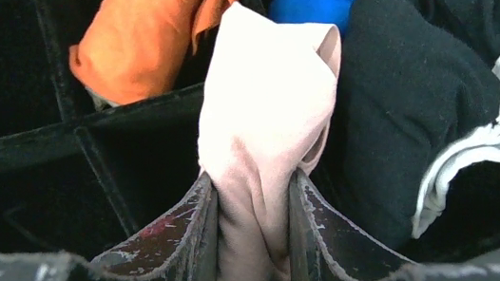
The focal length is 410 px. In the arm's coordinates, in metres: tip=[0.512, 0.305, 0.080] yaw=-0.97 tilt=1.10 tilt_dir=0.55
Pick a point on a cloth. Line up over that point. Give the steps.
Cloth: at (272, 76)
Where the gripper would land: (257, 177)
Gap right in the image ~ 0.001 m
Gap up in the image ~ 0.028 m
Image right, in the arm's axes = (cos(yaw), sin(yaw)) = (cos(-0.97), sin(-0.97)) = (0.565, -0.825)
Image up, in the arm's axes = (-sin(yaw), cos(yaw)) = (0.825, 0.565)
Move = gap right * image right + gap up * image up = 0.001 * (0.565, -0.825) + 0.028 * (0.825, 0.565) = (0.024, 0.015) m
Target = tip + move = (0.512, 0.305) + (0.024, 0.015) = (0.536, 0.320) m
Length of the move = sqrt(0.024**2 + 0.015**2) = 0.028 m
Already lined up (within 0.02 m)? 0.028 >= 0.02, so no
